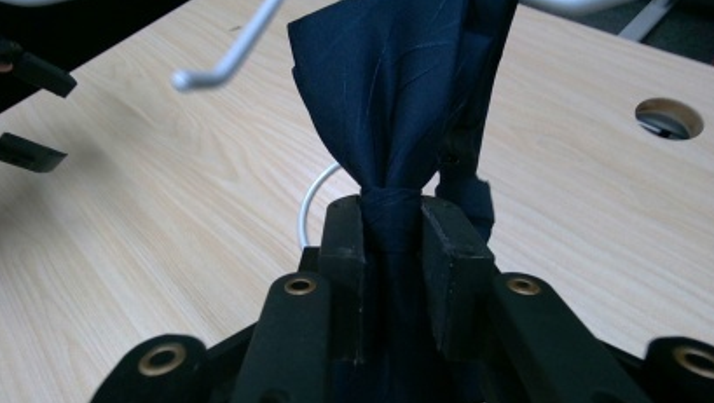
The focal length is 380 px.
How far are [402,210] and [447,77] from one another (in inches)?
1.35

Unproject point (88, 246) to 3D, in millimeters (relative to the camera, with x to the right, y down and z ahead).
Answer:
(-226, 38, 314)

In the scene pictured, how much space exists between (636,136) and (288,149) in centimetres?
29.6

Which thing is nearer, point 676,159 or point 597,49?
point 676,159

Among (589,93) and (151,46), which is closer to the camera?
(589,93)

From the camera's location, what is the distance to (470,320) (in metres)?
0.078

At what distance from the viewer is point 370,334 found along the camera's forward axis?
3.53 inches

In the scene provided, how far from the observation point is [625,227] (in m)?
0.273

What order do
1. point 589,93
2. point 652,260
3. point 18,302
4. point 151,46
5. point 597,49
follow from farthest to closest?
point 151,46 > point 597,49 > point 589,93 > point 18,302 > point 652,260

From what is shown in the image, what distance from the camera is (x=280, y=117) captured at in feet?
1.211

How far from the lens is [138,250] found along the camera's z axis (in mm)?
307

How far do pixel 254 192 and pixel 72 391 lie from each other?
187 mm

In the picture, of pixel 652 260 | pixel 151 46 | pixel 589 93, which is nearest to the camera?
pixel 652 260

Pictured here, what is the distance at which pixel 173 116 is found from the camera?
0.389 m

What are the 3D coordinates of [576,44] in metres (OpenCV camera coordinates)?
(0.219, -0.157, 0.378)

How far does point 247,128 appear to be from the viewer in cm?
36.7

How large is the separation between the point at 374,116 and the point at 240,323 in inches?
8.66

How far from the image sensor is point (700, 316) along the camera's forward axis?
0.238 metres

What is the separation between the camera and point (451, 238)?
3.23 inches

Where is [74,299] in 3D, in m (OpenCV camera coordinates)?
(-0.220, 0.076, 0.289)

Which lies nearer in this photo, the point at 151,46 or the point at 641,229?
the point at 641,229

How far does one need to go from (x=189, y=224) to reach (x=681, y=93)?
17.32 inches
